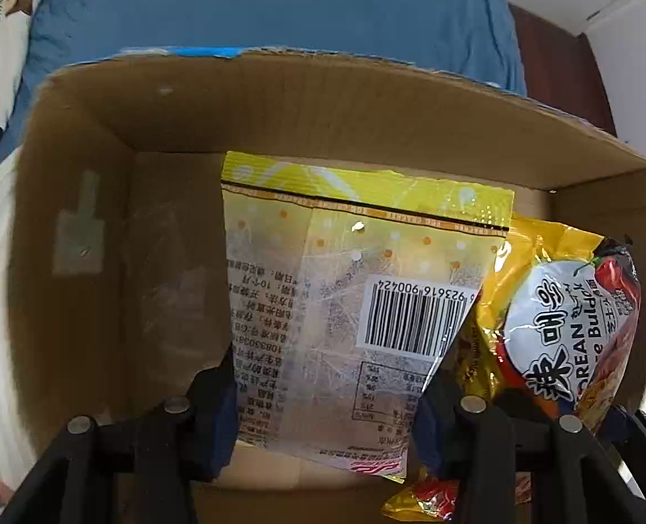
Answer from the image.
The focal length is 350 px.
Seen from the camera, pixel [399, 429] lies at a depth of 0.09m.
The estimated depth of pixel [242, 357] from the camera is 0.09m.
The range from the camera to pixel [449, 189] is 0.08m.
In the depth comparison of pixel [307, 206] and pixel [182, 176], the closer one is pixel [307, 206].
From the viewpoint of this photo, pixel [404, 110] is 0.13m away.
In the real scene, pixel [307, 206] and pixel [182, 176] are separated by 0.13m, point to point.
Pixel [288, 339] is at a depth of 0.09m.
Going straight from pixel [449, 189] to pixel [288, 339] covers 0.06m.
